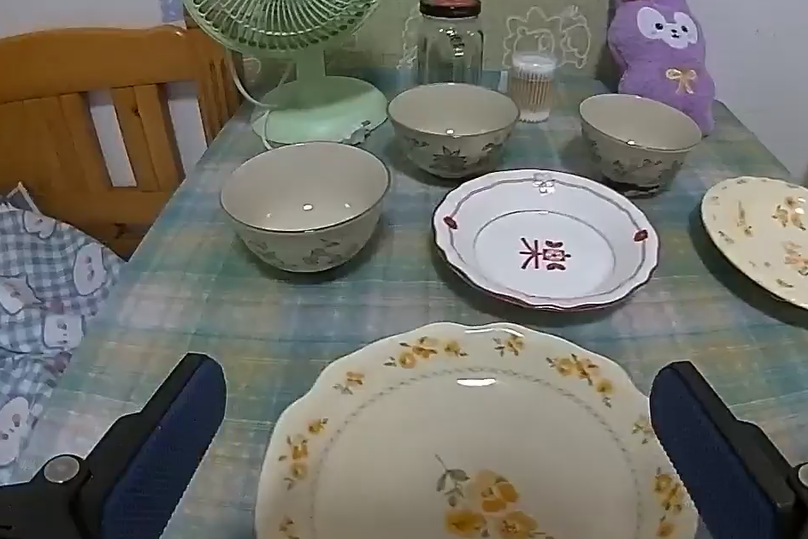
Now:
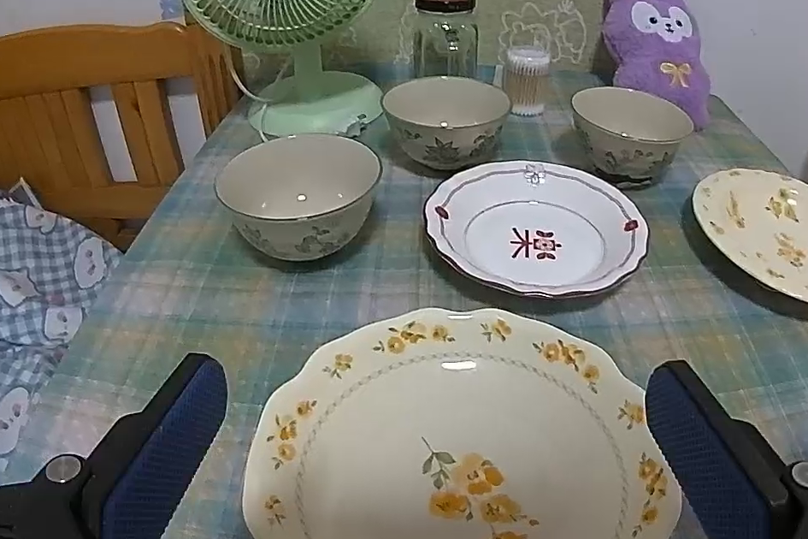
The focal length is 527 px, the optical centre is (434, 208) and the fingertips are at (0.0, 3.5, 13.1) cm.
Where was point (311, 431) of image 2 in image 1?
[323, 449]
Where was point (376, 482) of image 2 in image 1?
[390, 500]
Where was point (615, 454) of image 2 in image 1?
[630, 469]
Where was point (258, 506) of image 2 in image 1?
[271, 528]
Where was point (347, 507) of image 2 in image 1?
[361, 526]
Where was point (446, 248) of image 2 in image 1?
[456, 259]
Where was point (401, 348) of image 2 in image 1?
[413, 364]
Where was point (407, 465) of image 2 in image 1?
[421, 483]
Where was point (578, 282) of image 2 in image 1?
[589, 294]
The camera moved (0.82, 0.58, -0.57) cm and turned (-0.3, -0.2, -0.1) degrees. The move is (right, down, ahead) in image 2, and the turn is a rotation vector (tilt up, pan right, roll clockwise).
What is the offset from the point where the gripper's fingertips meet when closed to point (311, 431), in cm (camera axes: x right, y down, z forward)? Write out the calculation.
In image 1: (323, 449)
Lens distortion: large, but it has little effect on this depth
Without the rotation = (323, 449) rotated by (0.3, 0.2, 0.1) degrees = (325, 445)
Disparity in x = 325 − 311 = 14 px
Pixels from centre = 325 − 434 = -109 px
Depth = (focal length × move right − pixels from centre × move ahead) ÷ disparity = (527 × 0.82 − (-109) × (-0.57)) ÷ 14 = (432.14 − 62.13) ÷ 14 = 370.01 ÷ 14 = 26.4 cm
Right of the camera ≈ -6.7 cm
Down from the camera ≈ 12.2 cm
Offset = (right, down, depth) − fingertips = (-6.7, 12.2, 26.4) − (0.0, 3.5, 13.1) = (-6.7, 8.7, 13.3) cm
Between the fingers? no
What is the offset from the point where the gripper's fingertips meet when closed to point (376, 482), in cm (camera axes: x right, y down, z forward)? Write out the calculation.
In image 1: (390, 500)
Lens distortion: too large to triangulate
Depth by eye ≈ 24.6 cm
Right of the camera ≈ -3.0 cm
Down from the camera ≈ 14.2 cm
Offset = (right, down, depth) − fingertips = (-3.0, 14.2, 24.6) − (0.0, 3.5, 13.1) = (-3.0, 10.7, 11.5) cm
Between the fingers? no
